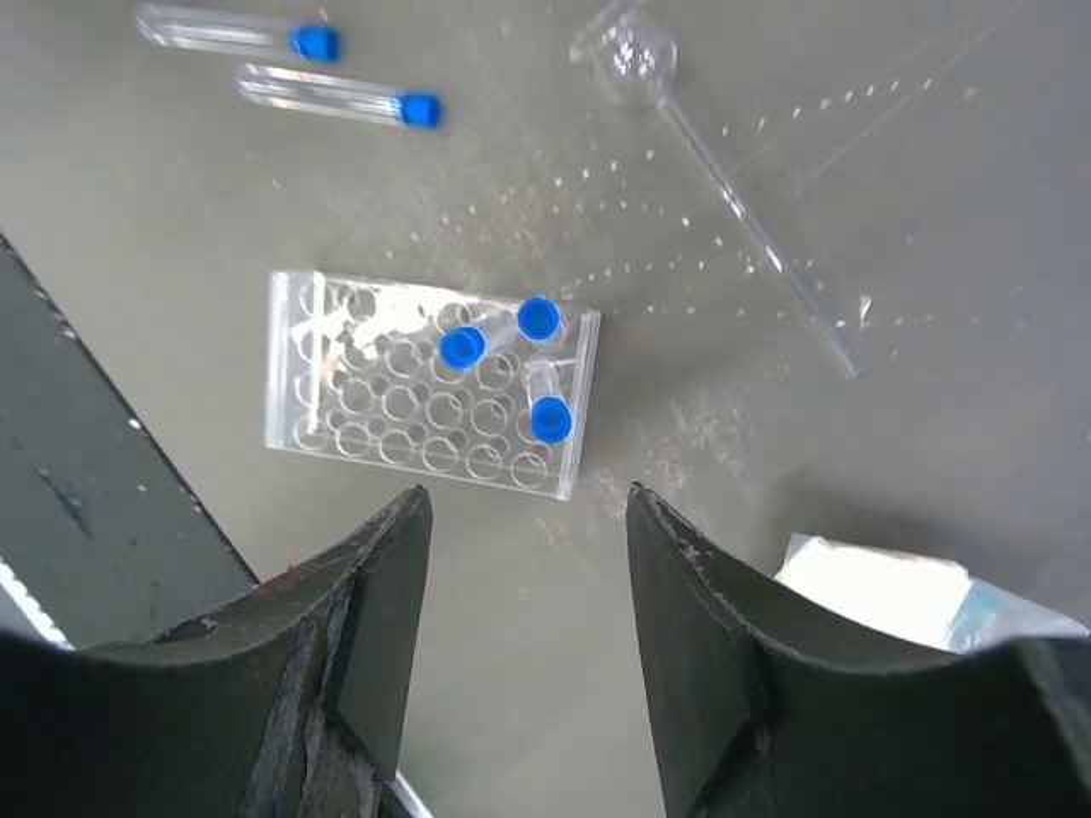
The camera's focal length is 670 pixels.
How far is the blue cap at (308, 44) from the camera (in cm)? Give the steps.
Actual span ≈ 1.9 cm
Edges: (290, 44), (338, 44)
Span in pixels = 338 - 290 = 48 px
Distance = focal length * actual span / span in pixels = 670 * 1.9 / 48 = 26.5 cm
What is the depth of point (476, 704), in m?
0.34
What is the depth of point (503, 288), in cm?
29.2
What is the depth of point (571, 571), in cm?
31.5
